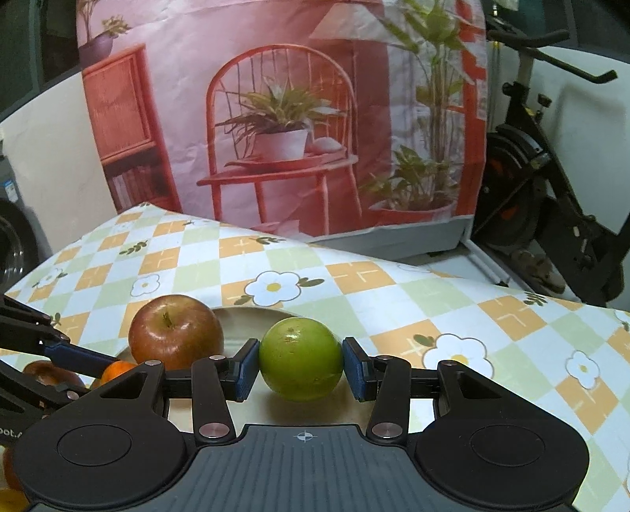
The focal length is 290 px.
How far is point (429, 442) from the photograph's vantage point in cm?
5.0

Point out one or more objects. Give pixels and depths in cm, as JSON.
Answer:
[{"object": "green fruit", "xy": [301, 359], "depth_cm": 11.9}]

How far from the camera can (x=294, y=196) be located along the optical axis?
841 mm

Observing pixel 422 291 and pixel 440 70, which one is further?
pixel 440 70

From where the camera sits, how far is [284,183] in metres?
0.812

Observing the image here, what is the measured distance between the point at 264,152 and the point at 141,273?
54.5 centimetres

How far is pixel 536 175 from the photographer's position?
700mm

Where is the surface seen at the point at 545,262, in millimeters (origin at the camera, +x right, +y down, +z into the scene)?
(966, -54, 865)

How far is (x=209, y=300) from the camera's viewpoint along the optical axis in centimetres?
27.6

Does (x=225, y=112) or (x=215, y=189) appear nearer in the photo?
(x=225, y=112)

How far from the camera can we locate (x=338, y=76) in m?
0.658

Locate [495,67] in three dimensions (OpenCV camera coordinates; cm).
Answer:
(70.9, -76.4, 68.8)

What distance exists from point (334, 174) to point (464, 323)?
69.6 centimetres

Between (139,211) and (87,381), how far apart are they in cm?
43.2

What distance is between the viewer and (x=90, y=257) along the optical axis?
15.23 inches

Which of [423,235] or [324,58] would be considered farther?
[423,235]

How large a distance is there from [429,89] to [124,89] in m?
0.871

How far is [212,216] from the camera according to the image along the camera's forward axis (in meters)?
0.827
